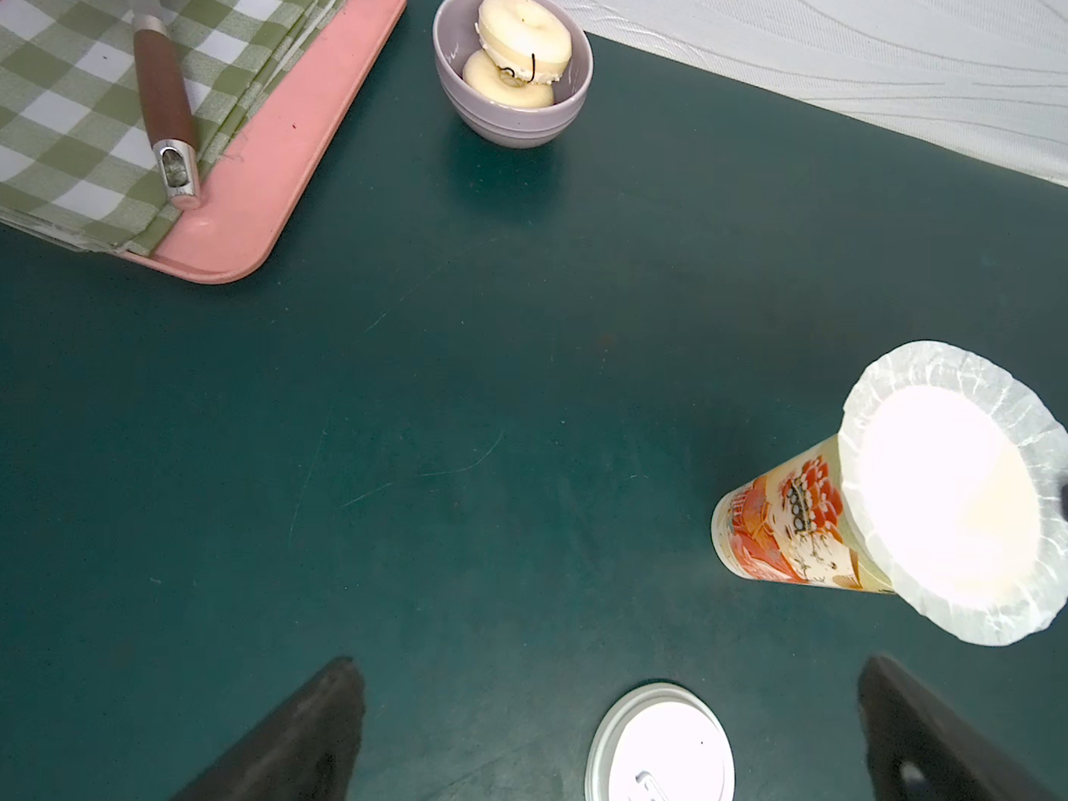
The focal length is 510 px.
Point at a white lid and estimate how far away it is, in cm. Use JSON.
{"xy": [659, 763], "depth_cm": 29.5}
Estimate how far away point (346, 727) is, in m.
0.089
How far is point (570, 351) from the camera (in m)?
0.375
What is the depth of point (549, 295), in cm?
38.4
